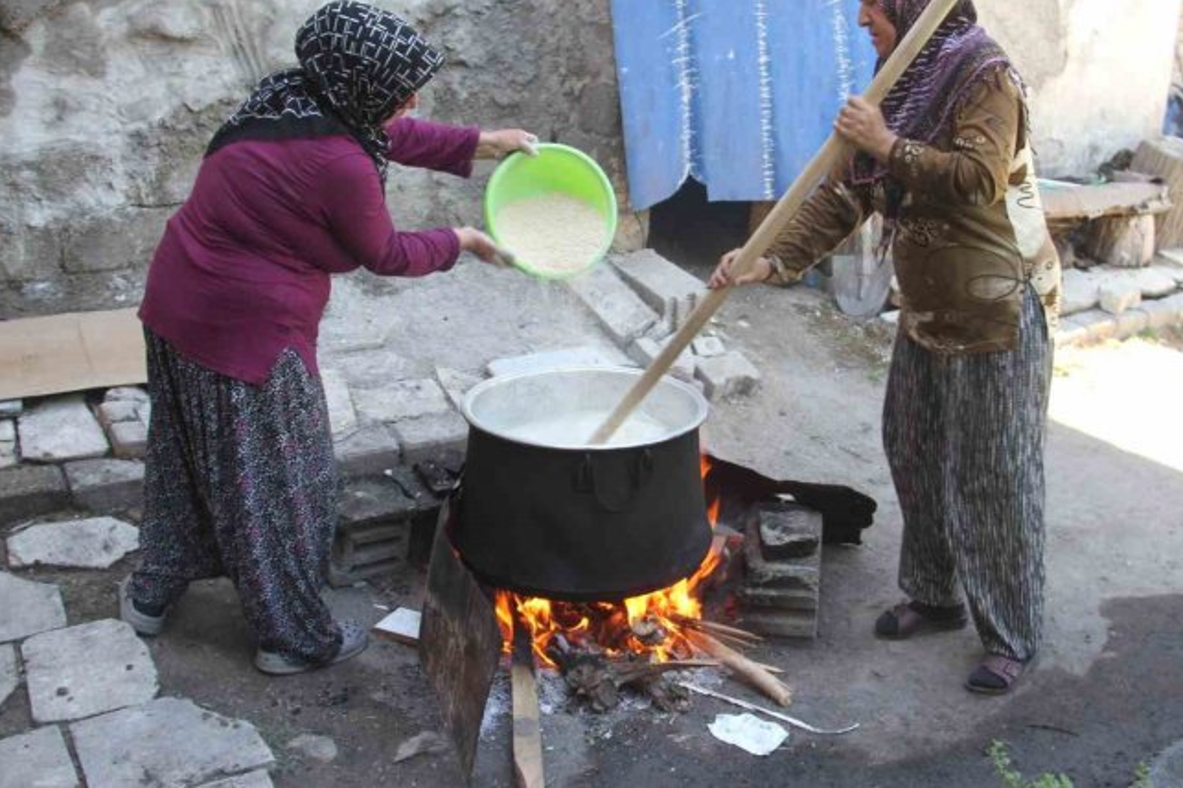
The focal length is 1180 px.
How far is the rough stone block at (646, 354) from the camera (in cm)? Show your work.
Edge pixels: (629, 346), (695, 368)
Actual span ≈ 31.9 cm
Apparent span = √((695 - 629)² + (368 - 346)²) = 70 px
Depth = focal length · actual span / apparent span = 1180 · 31.9 / 70 = 537.7 cm
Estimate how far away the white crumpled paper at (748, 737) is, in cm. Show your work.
Edge pixels: (712, 720), (782, 745)
Actual span ≈ 20.2 cm
Apparent span = √((782 - 712)² + (745 - 720)²) = 74 px
Depth = focal length · actual span / apparent span = 1180 · 20.2 / 74 = 322.1 cm
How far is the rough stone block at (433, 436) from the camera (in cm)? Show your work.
Edge pixels: (391, 433), (467, 433)
Actual span ≈ 28.3 cm
Apparent span = 467 - 391 = 76 px
Depth = focal length · actual span / apparent span = 1180 · 28.3 / 76 = 439.4 cm
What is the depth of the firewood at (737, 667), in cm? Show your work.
Edge pixels: (690, 630), (792, 700)
Actual span ≈ 36.0 cm
Apparent span = √((792 - 690)² + (700 - 630)²) = 124 px
Depth = focal length · actual span / apparent span = 1180 · 36.0 / 124 = 342.6 cm
